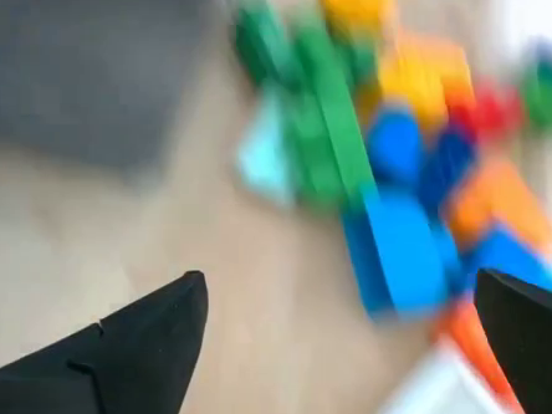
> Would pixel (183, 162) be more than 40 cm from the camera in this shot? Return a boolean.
false
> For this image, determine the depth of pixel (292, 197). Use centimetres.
about 24.2 cm
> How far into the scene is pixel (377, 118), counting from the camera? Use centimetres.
about 24.7 cm
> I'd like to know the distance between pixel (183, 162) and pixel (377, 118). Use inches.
about 4.7 in
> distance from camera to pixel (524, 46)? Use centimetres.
about 38.4 cm
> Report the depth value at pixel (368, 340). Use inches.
about 8.5 in
